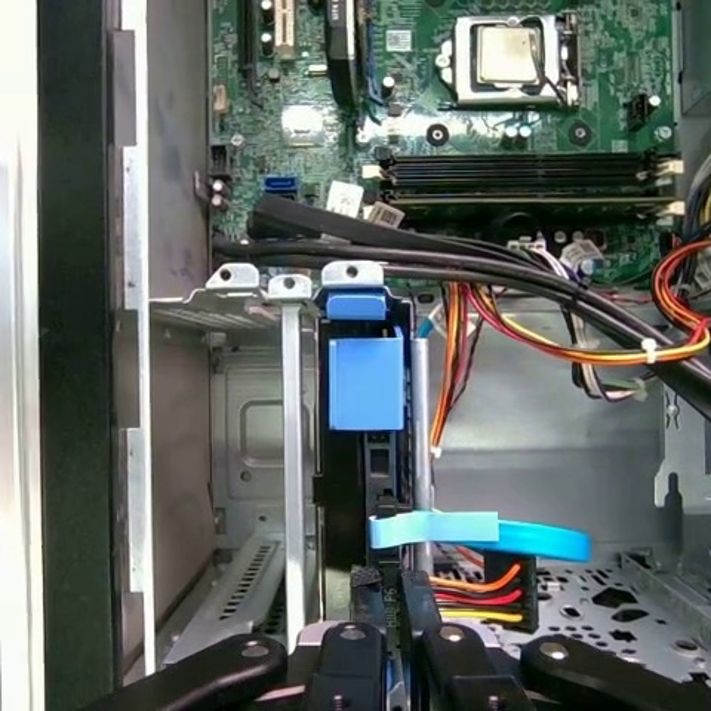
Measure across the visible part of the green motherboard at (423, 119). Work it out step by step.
Actual size ~ 24.3 cm
Edges: (212, 119), (674, 119)
Size in pixels = 674 - 212 = 462 px
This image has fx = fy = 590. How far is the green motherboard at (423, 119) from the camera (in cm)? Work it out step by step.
Distance = focal length * actual size / size in pixels = 590 * 24.3 / 462 = 31.0 cm
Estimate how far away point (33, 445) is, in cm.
32.6
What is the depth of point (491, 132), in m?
0.305
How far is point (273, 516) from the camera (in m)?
0.319
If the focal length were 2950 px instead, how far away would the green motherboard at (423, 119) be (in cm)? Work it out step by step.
Distance = focal length * actual size / size in pixels = 2950 * 24.3 / 462 = 155.2 cm
